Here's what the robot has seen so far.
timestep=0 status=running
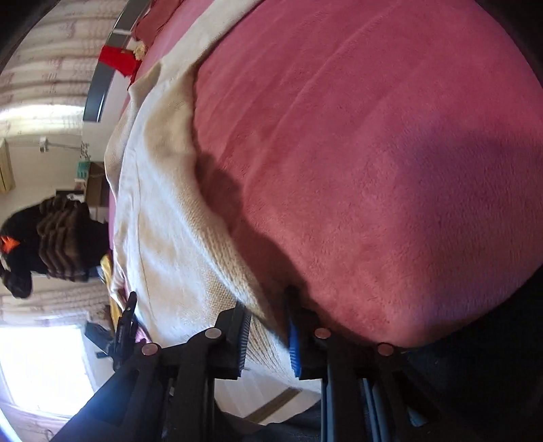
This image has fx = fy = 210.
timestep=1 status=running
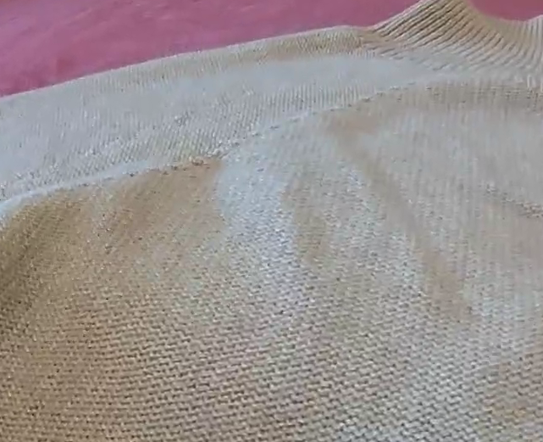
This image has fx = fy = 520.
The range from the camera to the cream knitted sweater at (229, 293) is 14 cm.
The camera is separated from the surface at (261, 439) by 11 cm.
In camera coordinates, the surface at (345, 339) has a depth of 13 cm.
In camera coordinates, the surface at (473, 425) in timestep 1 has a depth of 11 cm.
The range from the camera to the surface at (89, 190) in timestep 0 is 168 cm.
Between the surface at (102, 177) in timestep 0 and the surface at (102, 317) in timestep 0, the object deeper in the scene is the surface at (102, 177) in timestep 0.
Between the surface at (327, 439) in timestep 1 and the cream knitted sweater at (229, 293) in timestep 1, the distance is 5 cm.
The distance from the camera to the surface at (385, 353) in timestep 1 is 13 cm.
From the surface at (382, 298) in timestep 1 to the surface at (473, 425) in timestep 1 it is 4 cm.
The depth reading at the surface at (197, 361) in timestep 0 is 6 cm.
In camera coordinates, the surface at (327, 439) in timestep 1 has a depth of 11 cm.
